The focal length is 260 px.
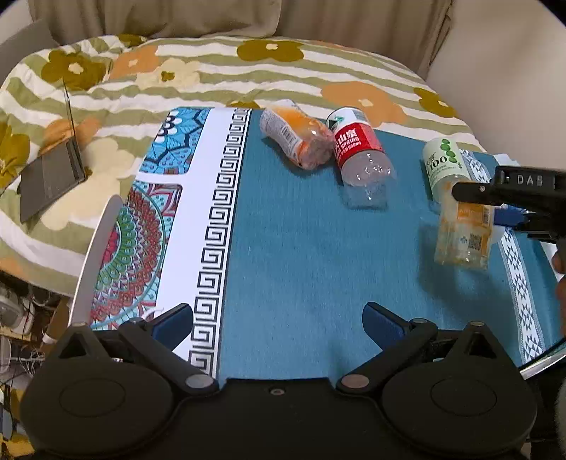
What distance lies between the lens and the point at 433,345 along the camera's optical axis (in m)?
0.083

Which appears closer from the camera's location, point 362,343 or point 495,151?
point 362,343

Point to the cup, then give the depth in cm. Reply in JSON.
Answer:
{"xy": [463, 232], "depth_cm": 19.6}

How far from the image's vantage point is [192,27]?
3.079 feet

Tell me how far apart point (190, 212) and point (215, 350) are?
0.477ft

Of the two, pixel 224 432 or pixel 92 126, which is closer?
pixel 224 432

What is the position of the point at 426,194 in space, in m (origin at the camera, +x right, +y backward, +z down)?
(0.208, -0.324, -0.071)

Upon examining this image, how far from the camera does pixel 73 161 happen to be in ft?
1.679

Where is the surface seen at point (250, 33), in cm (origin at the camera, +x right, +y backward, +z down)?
(-12.4, -91.4, -97.0)

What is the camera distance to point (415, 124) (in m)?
0.720

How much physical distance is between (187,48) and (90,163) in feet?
2.196

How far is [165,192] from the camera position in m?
0.280

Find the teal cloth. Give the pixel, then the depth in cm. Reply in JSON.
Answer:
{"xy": [301, 248], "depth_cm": 26.6}

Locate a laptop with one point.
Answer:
(50, 177)

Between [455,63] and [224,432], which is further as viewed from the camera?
[455,63]

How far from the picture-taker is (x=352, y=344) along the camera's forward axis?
225 mm

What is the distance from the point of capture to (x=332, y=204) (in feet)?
0.972

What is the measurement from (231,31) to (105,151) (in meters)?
0.909

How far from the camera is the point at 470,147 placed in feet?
2.142

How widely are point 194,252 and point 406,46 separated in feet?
5.217
